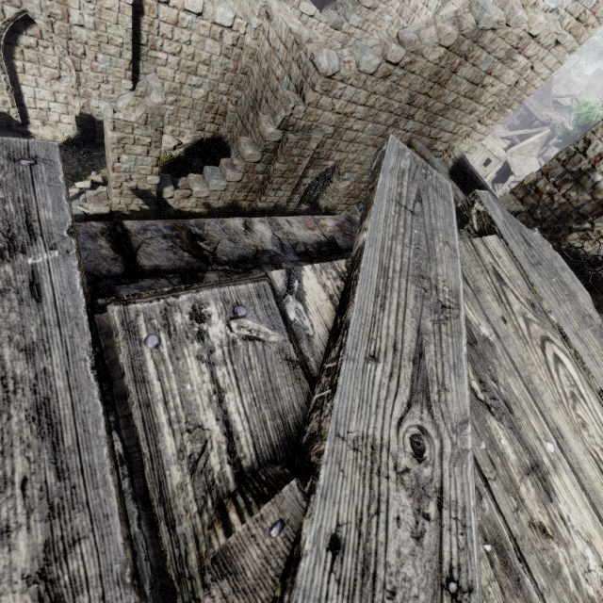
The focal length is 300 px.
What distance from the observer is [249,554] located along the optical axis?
0.72 m

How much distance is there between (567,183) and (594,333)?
349 inches

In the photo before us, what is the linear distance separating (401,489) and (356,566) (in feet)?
0.78

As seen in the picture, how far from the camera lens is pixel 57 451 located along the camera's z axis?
71cm

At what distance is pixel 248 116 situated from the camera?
13289mm

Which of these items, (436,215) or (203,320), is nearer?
(203,320)

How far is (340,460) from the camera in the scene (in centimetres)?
85

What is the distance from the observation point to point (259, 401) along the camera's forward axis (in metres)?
0.99

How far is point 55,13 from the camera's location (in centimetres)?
945

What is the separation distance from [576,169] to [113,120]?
40.2 ft

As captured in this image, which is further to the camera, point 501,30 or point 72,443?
point 501,30

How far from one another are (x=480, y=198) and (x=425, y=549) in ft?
7.14

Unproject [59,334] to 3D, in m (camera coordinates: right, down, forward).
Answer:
(-0.65, 0.09, 0.82)

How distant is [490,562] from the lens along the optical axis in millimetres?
1097

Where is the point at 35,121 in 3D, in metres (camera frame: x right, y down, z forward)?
(-10.53, -7.14, 11.93)

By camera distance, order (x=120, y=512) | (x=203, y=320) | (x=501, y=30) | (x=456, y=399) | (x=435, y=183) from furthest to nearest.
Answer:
(x=501, y=30)
(x=435, y=183)
(x=456, y=399)
(x=203, y=320)
(x=120, y=512)

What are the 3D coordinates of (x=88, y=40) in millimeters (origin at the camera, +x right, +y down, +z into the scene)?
(-7106, -8674, 10039)

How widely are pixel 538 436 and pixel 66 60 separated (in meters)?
15.9

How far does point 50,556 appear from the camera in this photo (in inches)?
24.9

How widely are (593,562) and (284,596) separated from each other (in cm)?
148

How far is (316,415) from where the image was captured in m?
0.97

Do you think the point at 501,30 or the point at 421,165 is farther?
the point at 501,30

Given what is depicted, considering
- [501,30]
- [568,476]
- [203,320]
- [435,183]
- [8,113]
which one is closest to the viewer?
[203,320]
